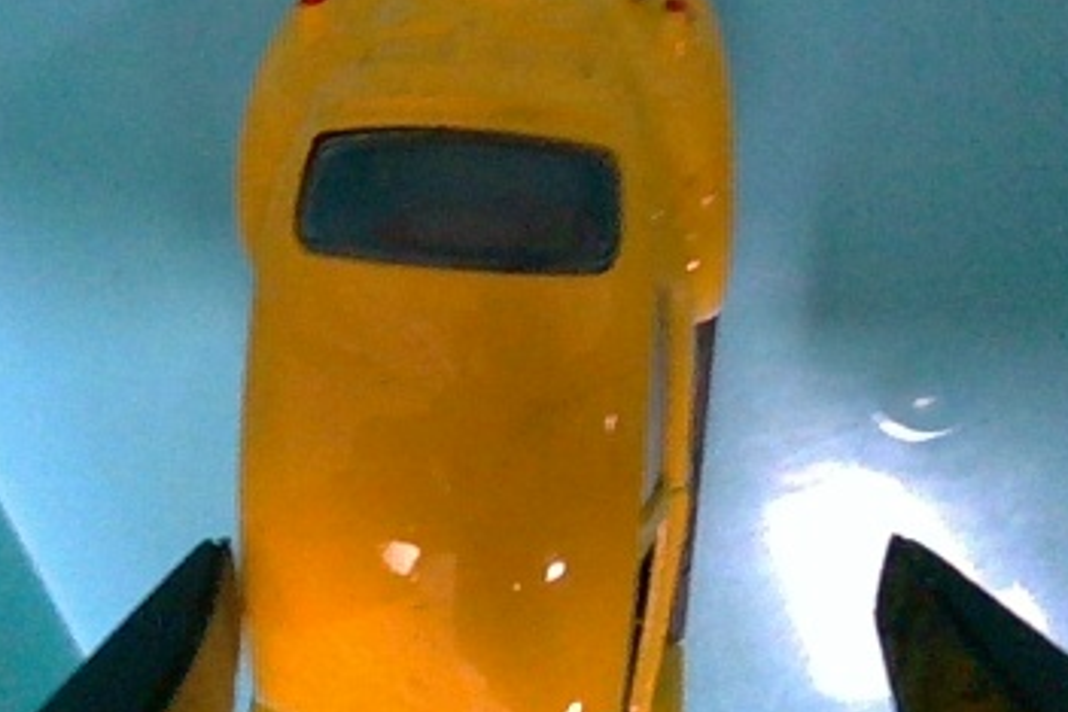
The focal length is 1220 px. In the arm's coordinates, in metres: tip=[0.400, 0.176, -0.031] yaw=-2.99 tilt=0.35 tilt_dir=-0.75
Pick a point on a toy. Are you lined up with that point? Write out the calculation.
Toy: at (476, 464)
Going straight down, the gripper lands at: (534, 550)
Error right in the picture ≈ -0.003 m
Error up in the picture ≈ 0.012 m
Picture right, in the arm's axes = (cos(yaw), sin(yaw)) = (cos(-2.99), sin(-2.99)) = (-0.989, -0.151)
Picture up, in the arm's axes = (-sin(yaw), cos(yaw)) = (0.151, -0.989)
Move = error right × picture right + error up × picture up = -0.003 × (-0.989, -0.151) + 0.012 × (0.151, -0.989) = (0.005, -0.011) m
New position = tip + move = (0.400, 0.176) + (0.005, -0.011) = (0.405, 0.165) m
Distance to move = √(0.005² + (-0.011)²) = 0.012 m
Lined up (within 0.02 m)? 0.012 < 0.02, so yes
